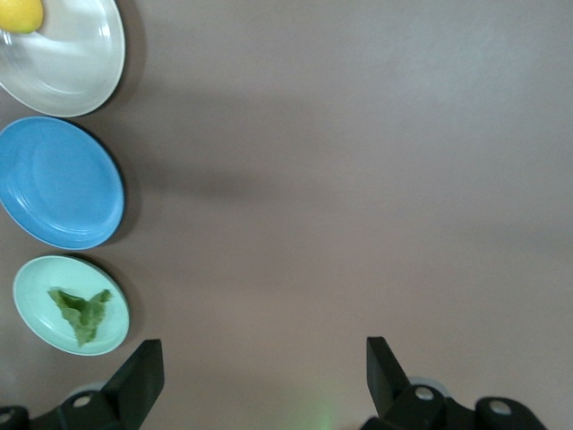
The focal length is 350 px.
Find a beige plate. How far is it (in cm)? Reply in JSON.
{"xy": [77, 64], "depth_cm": 44.0}
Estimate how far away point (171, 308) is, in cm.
57.7
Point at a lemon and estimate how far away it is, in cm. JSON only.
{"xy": [20, 14], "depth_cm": 39.5}
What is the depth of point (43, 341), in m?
0.641
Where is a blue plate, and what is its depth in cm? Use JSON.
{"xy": [58, 184], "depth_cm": 50.9}
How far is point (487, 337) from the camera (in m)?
0.529
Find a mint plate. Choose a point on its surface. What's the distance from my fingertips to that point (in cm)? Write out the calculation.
Where the fingertips would meet: pixel (265, 342), depth ≈ 16.4 cm
Mint plate: pixel (37, 329), depth ≈ 59.6 cm
Forward = object depth − fingertip depth = 59.6 − 16.4 = 43.2 cm
Right of the fingertips ≈ -42.6 cm
Down from the fingertips ≈ 13.6 cm
Straight-line distance = √(forward² + right² + down²) = √(43.2² + (-42.6)² + 13.6²) = 62.2 cm
